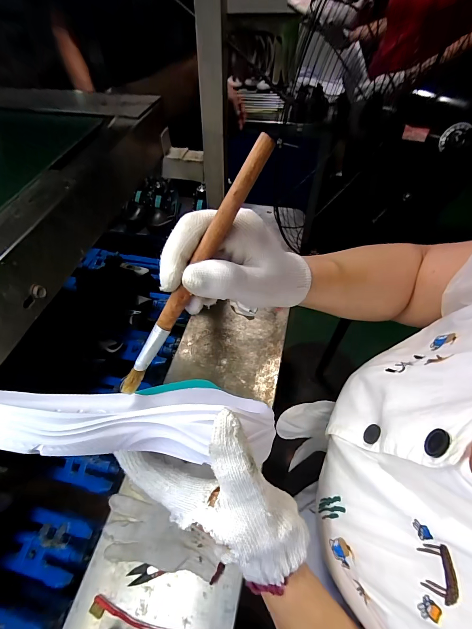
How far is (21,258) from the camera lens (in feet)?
0.979

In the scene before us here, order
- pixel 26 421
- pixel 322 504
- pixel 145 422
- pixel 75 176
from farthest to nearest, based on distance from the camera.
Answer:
1. pixel 75 176
2. pixel 322 504
3. pixel 145 422
4. pixel 26 421

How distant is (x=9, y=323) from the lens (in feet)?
1.018

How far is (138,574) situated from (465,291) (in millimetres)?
547

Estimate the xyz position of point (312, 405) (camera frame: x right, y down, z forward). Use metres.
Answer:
(0.123, 0.155, 0.470)

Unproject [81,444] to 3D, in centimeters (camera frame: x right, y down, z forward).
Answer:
(-8.7, 7.4, 15.1)

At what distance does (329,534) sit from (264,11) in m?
2.281

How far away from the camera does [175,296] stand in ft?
0.626

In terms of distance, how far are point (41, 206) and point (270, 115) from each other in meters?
1.575

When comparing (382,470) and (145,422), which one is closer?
(145,422)

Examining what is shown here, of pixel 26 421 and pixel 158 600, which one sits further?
pixel 158 600

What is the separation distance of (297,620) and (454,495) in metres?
0.139

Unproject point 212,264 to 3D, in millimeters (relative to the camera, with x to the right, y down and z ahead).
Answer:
(-15, -28, 181)

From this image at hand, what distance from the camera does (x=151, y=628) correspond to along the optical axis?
13.85 inches

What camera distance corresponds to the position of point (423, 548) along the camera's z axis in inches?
6.44

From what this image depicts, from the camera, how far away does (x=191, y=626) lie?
35.7 centimetres

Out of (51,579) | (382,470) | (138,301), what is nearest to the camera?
(382,470)

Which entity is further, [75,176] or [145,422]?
[75,176]

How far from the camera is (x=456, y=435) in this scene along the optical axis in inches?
6.47

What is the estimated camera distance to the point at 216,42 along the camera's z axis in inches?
18.81

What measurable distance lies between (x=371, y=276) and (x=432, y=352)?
0.312ft

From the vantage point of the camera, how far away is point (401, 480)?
0.193 metres

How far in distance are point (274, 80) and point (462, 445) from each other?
2227 millimetres
